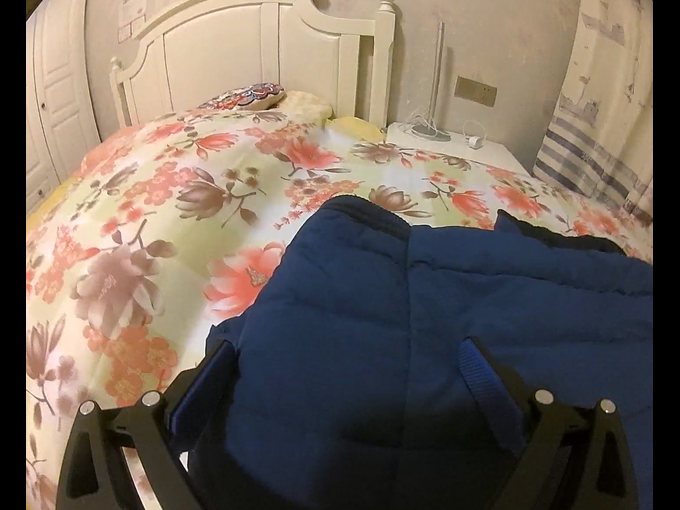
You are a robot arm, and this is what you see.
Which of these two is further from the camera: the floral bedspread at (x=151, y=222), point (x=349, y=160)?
Point (x=349, y=160) is deeper.

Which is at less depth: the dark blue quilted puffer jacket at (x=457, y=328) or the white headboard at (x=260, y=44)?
The dark blue quilted puffer jacket is in front.

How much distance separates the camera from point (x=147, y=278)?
159 millimetres or so.

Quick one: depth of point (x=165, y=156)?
248 millimetres or so.

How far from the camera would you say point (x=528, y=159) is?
Close to 932 millimetres.

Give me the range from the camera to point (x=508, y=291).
I'd estimate 130 millimetres.

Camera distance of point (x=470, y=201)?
Around 289 millimetres.

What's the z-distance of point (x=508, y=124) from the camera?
That's 869 millimetres.

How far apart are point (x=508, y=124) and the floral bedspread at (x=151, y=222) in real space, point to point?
approx 1219 millimetres

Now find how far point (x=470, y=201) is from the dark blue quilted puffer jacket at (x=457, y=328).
Somewhere around 222 millimetres.

